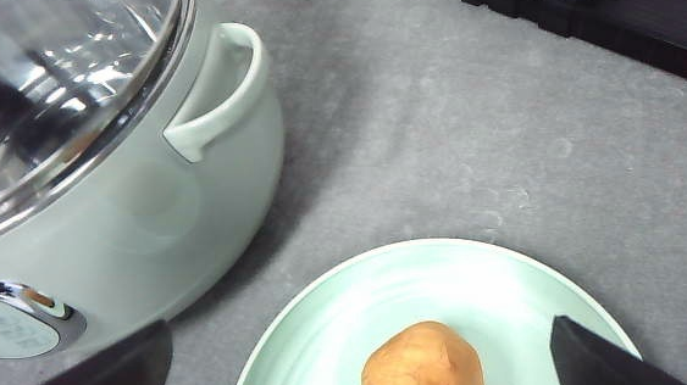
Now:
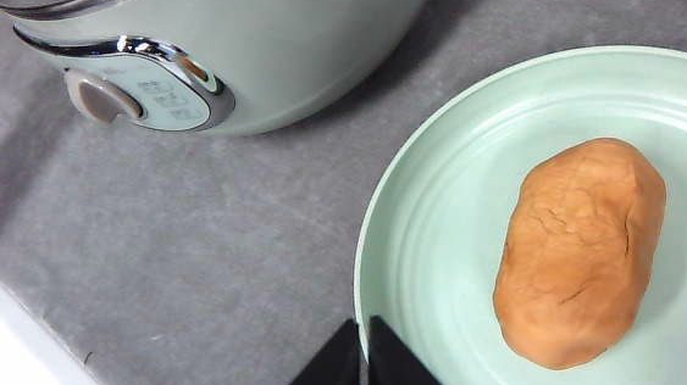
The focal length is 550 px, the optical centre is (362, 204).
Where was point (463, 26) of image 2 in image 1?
[304, 224]
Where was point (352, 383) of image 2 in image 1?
on the gripper
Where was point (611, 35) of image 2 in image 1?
[424, 225]
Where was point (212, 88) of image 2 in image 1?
[61, 313]
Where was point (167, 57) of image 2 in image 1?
[13, 294]
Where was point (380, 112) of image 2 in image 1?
[236, 309]
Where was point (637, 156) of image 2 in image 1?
[449, 336]
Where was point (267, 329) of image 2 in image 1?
out of view
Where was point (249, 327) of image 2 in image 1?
out of view
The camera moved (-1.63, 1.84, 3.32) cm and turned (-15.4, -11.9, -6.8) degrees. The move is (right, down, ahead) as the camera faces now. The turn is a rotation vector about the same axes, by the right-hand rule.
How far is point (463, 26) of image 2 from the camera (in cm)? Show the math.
Same point in image 1: (304, 224)
Lens distortion: small
Without the rotation = (304, 224) rotated by (15.4, 11.9, 6.8) degrees = (426, 73)
Shift in y = 73 - 26 = 47 px
Pixels from centre = 73 - 204 = -131 px
Depth = (focal length · move down - pixels from centre · move ahead) / shift = (550 · 1.84 - (-131) · 3.32) / 47 = (1012 - (-434.92)) / 47 = 1446.92 / 47 = 30.8 cm
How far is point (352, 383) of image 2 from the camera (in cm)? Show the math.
Same point in image 1: it moves with the camera, so can't triangulate
Depth ≈ 9.6 cm
